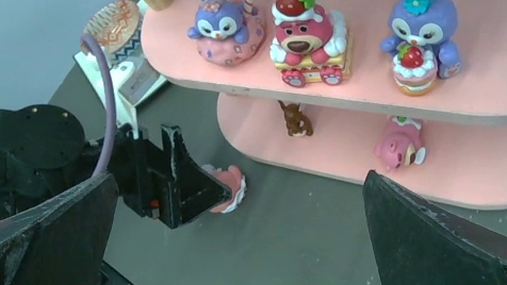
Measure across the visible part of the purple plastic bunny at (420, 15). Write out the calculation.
True span ~ 3.6 cm
Edges: (389, 17), (457, 14)
Span in the image = sqrt((457 - 389)**2 + (17 - 14)**2) = 68 px
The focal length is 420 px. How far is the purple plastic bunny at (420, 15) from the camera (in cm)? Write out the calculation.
Distance = focal length * true span / span in the image = 420 * 3.6 / 68 = 22.2 cm
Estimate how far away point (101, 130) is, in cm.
65.7
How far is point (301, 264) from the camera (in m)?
0.434
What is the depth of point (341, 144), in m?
0.445
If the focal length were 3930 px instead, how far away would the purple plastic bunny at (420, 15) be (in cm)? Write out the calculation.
Distance = focal length * true span / span in the image = 3930 * 3.6 / 68 = 208.1 cm
